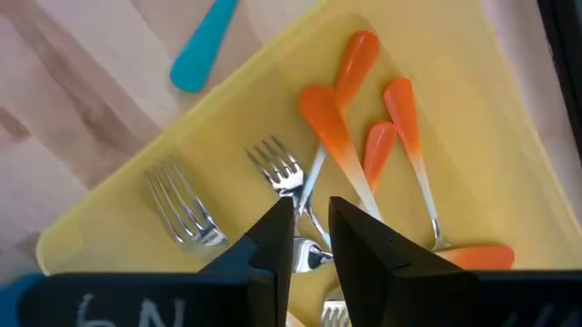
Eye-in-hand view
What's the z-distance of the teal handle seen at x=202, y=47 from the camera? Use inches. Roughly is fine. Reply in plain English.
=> 6 inches or so.
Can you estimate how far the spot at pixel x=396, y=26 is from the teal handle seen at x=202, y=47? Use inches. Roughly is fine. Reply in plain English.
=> About 4 inches apart.
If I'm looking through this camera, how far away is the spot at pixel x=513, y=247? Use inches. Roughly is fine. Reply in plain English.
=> I'd estimate 9 inches.
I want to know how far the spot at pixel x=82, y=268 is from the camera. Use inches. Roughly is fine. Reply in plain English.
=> Depth: 7 inches.
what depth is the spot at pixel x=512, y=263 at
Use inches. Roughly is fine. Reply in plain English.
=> Its depth is about 9 inches.
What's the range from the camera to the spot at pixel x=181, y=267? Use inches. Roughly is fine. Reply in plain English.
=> 8 inches.
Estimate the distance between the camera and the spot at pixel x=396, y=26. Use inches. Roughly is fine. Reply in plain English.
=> It's roughly 6 inches from the lens.
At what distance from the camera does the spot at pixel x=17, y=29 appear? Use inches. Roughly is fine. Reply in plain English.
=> It's roughly 6 inches from the lens.
